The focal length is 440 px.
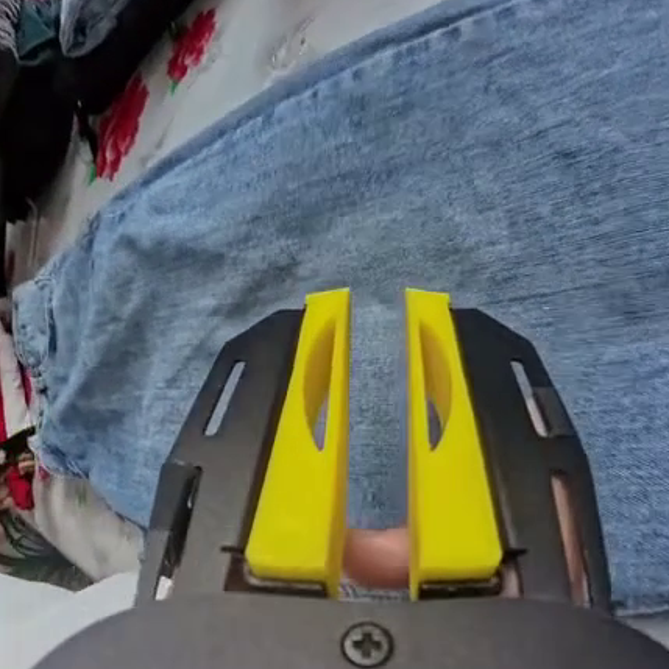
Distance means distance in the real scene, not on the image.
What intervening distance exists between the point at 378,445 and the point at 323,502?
0.147m

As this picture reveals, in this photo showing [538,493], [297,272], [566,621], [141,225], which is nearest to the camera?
[566,621]

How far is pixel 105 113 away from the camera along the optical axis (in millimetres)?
506

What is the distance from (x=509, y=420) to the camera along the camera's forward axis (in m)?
0.079

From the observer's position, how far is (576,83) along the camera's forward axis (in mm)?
152

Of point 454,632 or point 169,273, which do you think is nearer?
point 454,632

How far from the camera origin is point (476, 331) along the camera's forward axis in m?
0.100

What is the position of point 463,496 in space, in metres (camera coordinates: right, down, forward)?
(0.021, 0.027, 0.069)

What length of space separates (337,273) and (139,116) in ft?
1.212

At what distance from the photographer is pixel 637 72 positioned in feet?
0.443

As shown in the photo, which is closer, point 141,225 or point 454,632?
point 454,632

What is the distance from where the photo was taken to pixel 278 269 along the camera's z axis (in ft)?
0.849

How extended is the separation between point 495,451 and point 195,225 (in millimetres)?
286

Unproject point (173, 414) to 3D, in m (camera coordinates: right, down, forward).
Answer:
(-0.125, 0.062, 0.329)

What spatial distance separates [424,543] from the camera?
0.208 feet

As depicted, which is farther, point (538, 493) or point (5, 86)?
point (5, 86)

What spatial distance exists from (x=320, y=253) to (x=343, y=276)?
0.022 metres

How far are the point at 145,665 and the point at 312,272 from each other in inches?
8.42

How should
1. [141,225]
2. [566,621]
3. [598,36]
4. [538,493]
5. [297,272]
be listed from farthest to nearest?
[141,225] → [297,272] → [598,36] → [538,493] → [566,621]

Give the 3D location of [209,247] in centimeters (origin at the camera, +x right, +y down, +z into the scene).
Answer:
(-8.8, -6.0, 29.8)

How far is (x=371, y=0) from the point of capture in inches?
9.04

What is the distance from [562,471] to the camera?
0.070m

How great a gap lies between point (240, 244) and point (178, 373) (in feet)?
0.377
